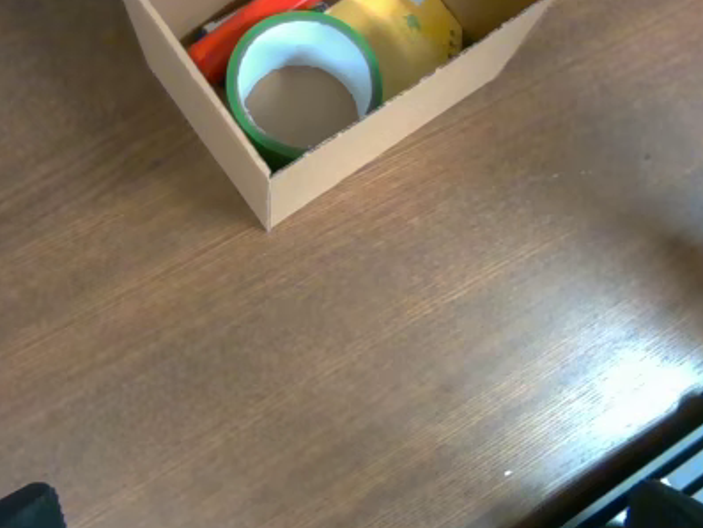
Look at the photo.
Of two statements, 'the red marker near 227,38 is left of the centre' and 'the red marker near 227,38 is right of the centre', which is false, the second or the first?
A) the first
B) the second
B
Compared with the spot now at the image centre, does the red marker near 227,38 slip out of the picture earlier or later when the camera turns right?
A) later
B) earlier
B
